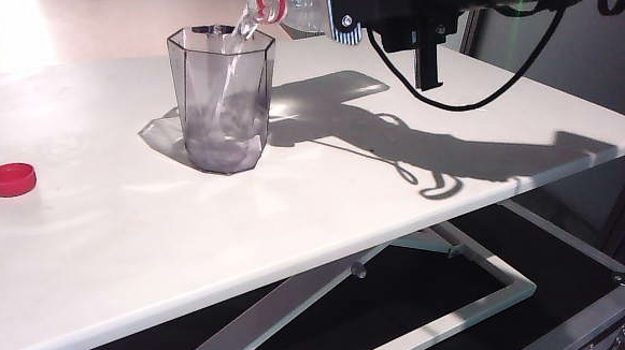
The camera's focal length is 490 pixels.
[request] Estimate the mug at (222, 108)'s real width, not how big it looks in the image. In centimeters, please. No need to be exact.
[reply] About 7 cm.
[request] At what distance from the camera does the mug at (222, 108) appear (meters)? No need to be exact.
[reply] About 0.37 m.
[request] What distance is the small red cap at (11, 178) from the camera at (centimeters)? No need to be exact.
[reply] About 36 cm.
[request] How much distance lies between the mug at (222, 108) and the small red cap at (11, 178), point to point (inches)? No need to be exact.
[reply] About 6 in.
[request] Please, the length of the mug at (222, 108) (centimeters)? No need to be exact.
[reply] About 12 cm.
